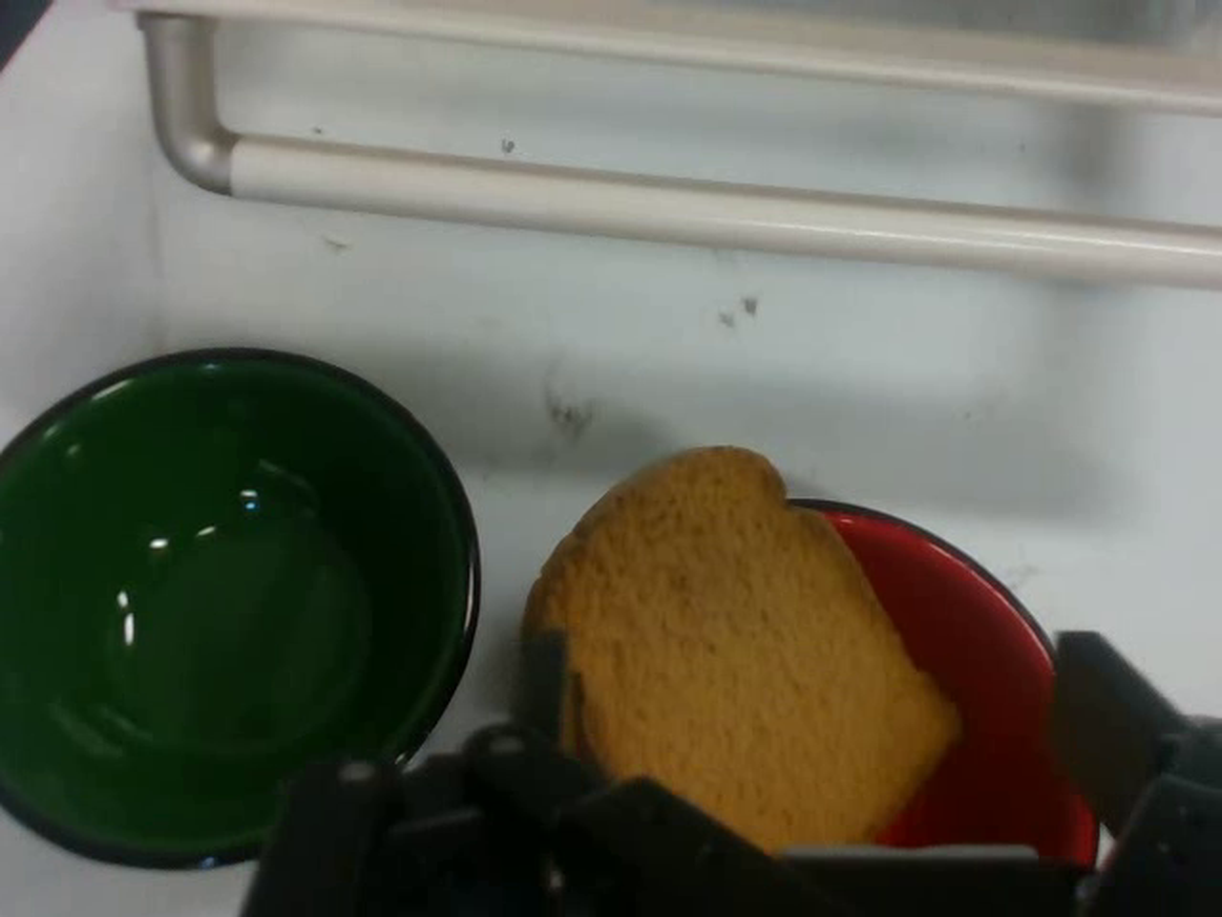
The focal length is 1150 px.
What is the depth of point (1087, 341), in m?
0.462
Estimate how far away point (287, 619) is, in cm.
39.0
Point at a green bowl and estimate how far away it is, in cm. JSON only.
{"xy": [239, 553], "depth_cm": 39.6}
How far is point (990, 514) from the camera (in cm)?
42.9
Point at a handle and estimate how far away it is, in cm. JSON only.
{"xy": [312, 172], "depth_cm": 32.1}
